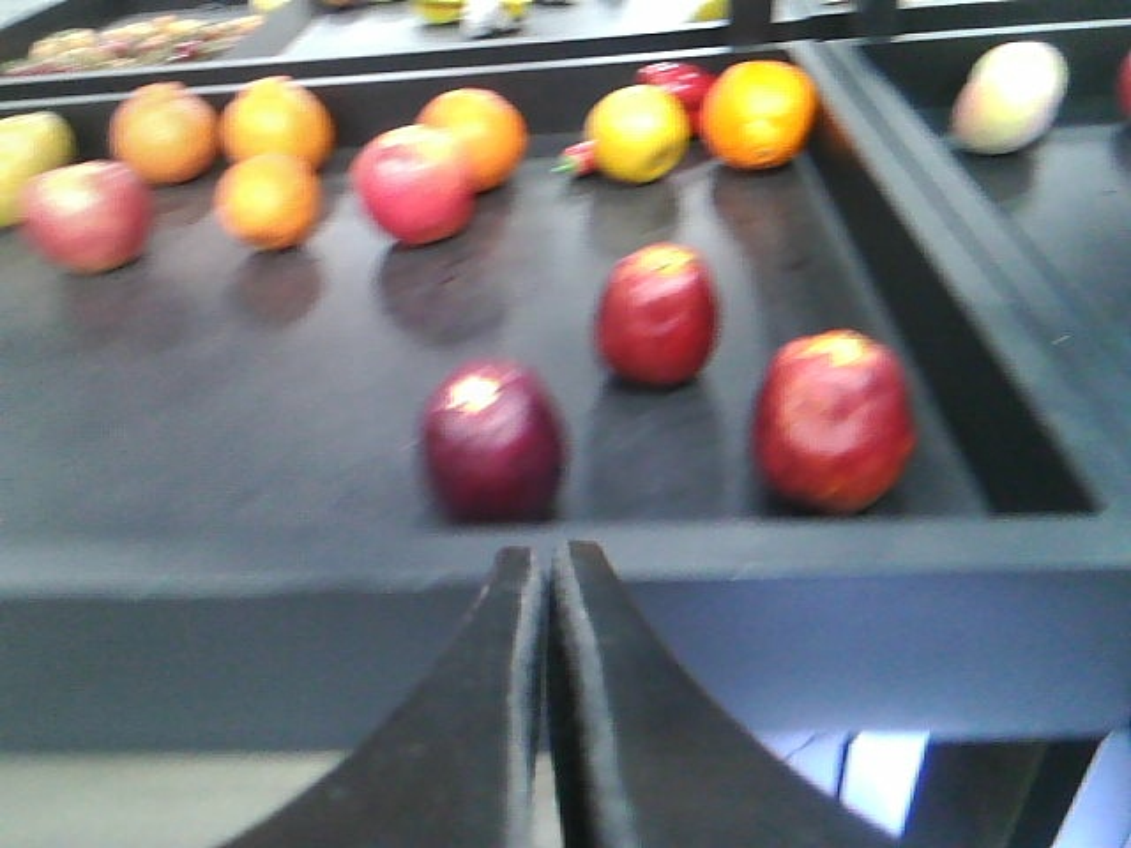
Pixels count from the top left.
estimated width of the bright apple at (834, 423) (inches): 3.0
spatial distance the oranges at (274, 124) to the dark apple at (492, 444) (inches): 23.3
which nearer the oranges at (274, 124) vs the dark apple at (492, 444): dark apple
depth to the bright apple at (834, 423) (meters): 0.399
